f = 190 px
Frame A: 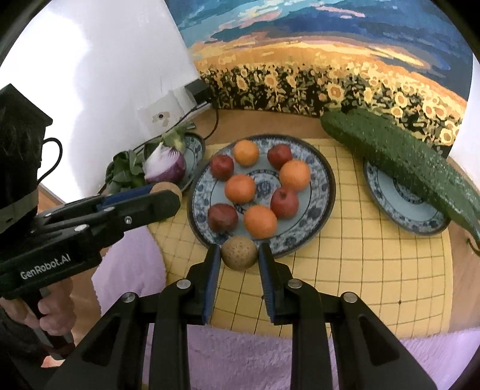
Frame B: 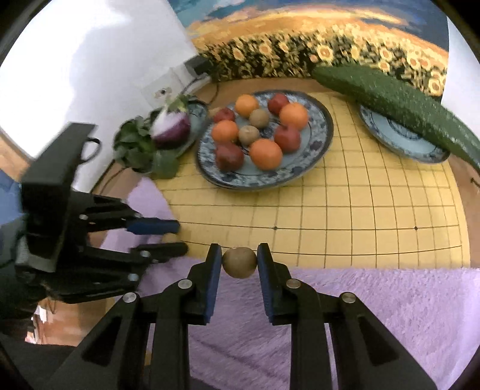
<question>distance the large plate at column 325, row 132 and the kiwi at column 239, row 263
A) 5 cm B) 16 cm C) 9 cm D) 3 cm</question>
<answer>B</answer>
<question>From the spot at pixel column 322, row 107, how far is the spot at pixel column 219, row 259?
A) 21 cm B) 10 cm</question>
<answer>A</answer>
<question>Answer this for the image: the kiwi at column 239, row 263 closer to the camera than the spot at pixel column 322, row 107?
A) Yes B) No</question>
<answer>A</answer>
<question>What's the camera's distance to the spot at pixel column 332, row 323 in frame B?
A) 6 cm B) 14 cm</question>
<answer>A</answer>
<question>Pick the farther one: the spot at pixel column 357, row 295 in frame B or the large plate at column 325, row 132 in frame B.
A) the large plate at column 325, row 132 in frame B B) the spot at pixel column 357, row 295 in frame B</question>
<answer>A</answer>
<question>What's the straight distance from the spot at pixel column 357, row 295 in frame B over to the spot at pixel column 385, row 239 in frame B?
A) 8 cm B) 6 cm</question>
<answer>B</answer>
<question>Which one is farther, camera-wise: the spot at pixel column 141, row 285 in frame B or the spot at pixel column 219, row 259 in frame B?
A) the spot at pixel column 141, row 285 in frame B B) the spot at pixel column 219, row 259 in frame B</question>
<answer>A</answer>
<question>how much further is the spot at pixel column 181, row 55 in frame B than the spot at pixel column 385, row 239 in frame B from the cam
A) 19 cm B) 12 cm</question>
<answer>A</answer>
